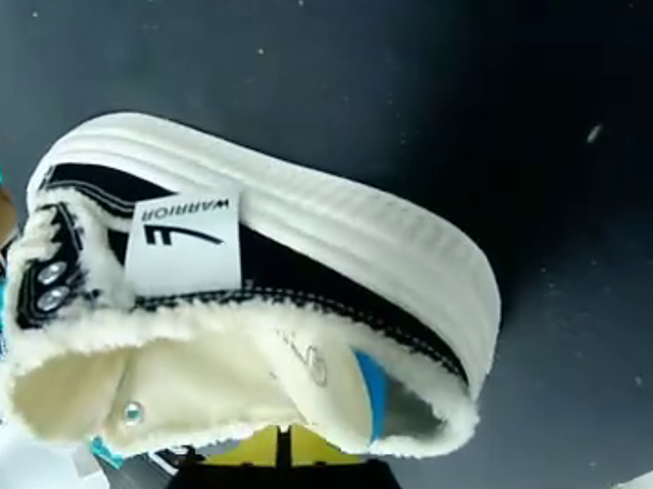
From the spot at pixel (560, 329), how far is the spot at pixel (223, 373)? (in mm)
approx 127 mm
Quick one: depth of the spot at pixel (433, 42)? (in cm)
8.9 cm.
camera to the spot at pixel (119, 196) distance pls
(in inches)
Approximately 5.2 in.
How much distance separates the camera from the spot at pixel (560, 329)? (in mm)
Somewhere near 116 mm.
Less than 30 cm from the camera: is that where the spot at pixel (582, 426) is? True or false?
True
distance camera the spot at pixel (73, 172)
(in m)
About 0.144 m.
